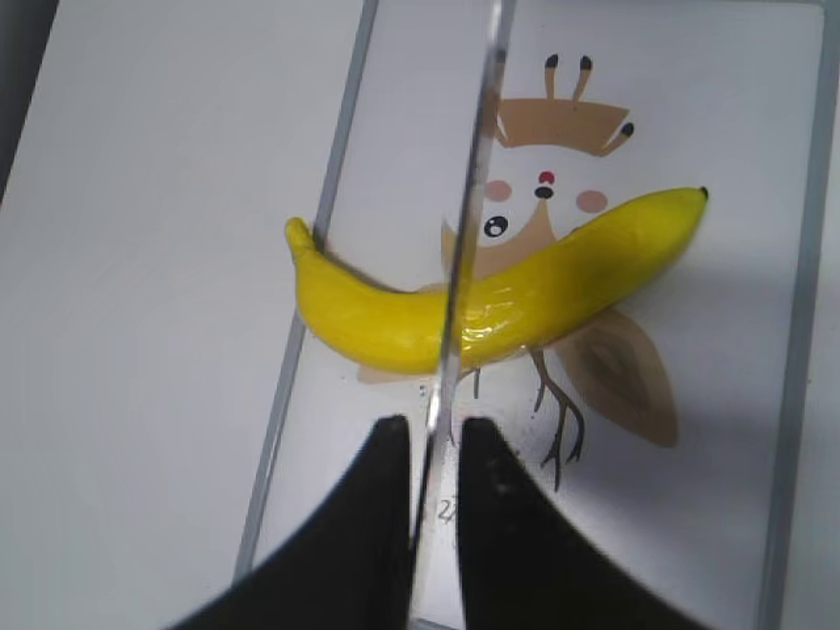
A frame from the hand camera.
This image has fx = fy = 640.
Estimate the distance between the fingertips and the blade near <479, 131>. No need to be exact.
220 millimetres
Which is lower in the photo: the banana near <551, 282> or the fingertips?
the fingertips
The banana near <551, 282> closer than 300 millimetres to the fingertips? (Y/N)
Y
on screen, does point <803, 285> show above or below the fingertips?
above
